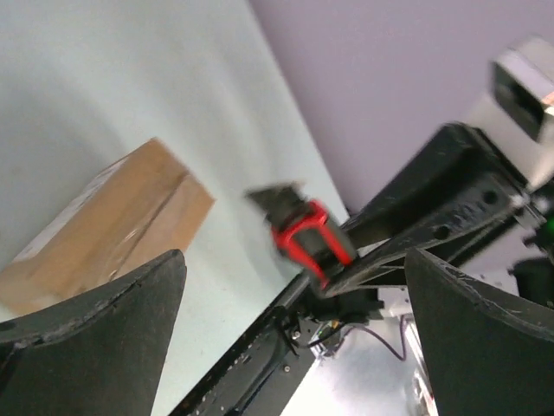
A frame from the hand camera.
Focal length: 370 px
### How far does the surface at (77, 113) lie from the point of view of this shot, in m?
The surface at (77, 113) sits about 0.464m away.

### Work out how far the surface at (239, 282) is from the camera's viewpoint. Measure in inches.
It's 22.9in away.

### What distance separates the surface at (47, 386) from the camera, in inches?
Somewhere near 2.7in.

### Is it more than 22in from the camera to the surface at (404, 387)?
Yes

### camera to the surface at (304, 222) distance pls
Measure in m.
Approximately 0.186m.

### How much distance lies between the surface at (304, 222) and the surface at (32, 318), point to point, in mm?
Just about 125mm.

